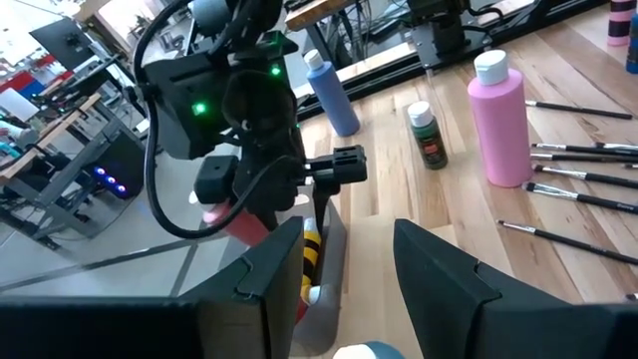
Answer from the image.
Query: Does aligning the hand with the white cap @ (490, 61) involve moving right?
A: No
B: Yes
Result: B: Yes
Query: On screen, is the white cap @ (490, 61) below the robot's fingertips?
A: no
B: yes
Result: A: no
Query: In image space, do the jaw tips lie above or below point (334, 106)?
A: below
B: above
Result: A: below
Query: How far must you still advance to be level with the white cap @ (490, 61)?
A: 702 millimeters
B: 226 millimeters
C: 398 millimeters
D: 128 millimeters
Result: B: 226 millimeters
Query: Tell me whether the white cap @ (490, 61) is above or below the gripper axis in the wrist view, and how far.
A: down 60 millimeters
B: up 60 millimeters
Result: B: up 60 millimeters
